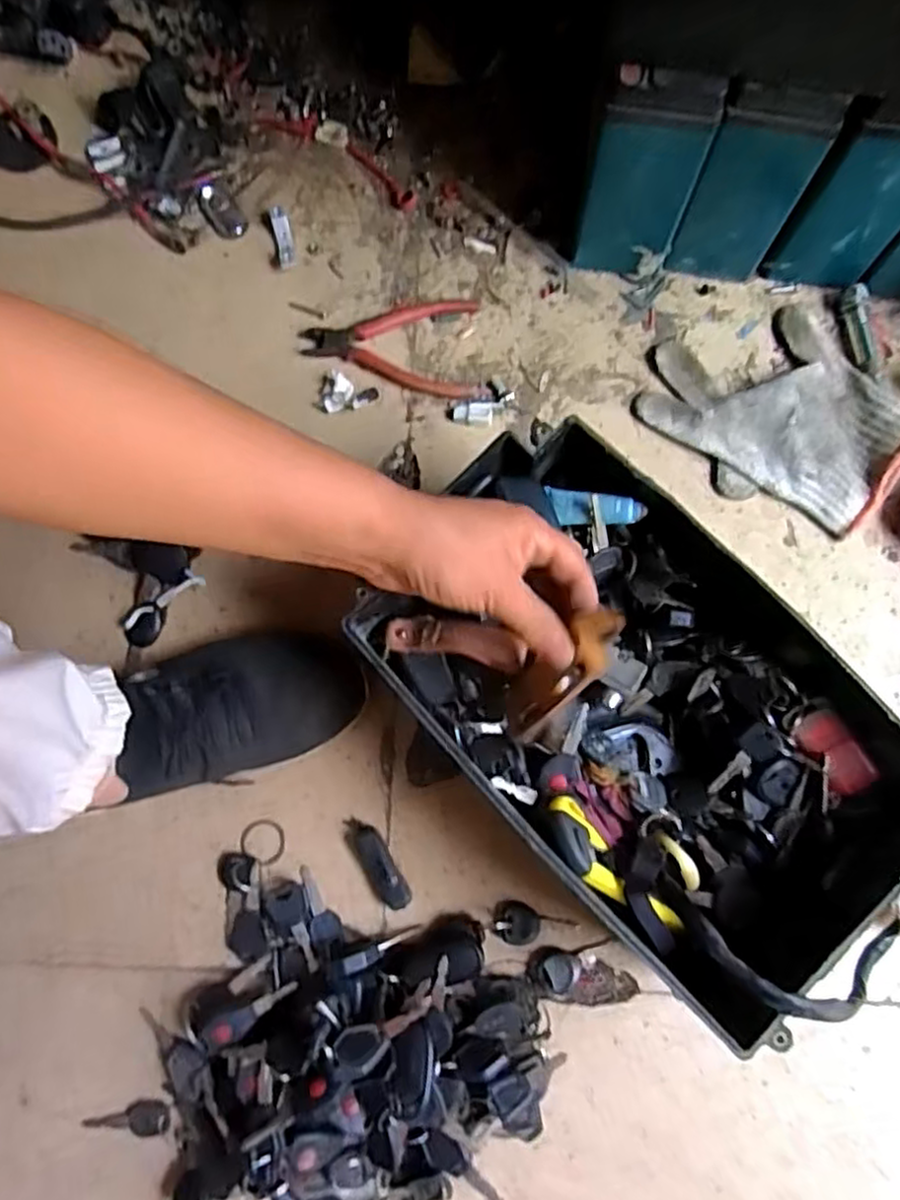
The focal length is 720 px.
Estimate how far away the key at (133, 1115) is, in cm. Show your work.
Edge pixels: (82, 1120), (172, 1120)
Actual size ≈ 6.1 cm
Size in the image = 172 − 82 = 90 px
Depth = focal length × actual size / size in the image = 720 × 6.1 / 90 = 48.8 cm
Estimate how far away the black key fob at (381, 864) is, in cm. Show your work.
Edge pixels: (352, 817), (402, 910)
Actual size ≈ 7.6 cm
Size in the image = √((402 − 352)² + (910 − 817)²) = 106 px
Depth = focal length × actual size / size in the image = 720 × 7.6 / 106 = 51.6 cm
